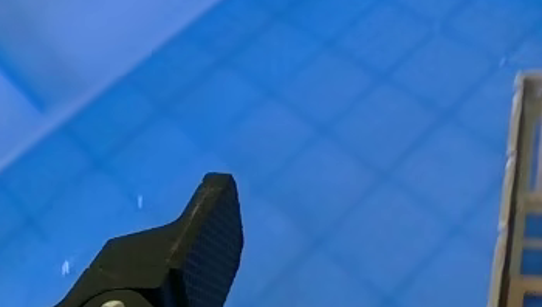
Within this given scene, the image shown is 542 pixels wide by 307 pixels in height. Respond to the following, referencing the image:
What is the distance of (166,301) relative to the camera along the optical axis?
12.2cm

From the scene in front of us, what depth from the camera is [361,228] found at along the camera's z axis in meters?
0.22

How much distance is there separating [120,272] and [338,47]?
16.8 centimetres

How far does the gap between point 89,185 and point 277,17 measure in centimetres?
10.1

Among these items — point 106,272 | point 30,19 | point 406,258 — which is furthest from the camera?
point 30,19

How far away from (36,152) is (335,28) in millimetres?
129

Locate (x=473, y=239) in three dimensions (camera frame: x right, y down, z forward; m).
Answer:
(0.062, 0.027, 0.201)

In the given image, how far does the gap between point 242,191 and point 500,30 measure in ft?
0.38

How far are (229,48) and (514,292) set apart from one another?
163mm

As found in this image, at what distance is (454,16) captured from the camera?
0.854 feet

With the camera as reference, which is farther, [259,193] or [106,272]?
[259,193]

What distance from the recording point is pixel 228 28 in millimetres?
299

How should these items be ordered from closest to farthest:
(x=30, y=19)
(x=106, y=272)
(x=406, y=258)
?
(x=106, y=272) → (x=406, y=258) → (x=30, y=19)

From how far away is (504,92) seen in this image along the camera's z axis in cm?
22.9

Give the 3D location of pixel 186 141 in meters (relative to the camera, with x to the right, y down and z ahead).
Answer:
(-0.030, -0.004, 0.268)

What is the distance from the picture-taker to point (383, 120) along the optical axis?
241mm

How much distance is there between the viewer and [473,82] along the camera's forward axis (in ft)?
0.78

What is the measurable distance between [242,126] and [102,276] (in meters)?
0.14

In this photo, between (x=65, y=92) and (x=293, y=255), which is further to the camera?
(x=65, y=92)

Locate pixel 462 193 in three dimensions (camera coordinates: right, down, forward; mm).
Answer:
(62, 13, 212)

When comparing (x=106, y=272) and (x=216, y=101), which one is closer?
(x=106, y=272)

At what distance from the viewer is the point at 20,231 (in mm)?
270

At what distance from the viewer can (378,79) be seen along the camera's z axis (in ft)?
0.83
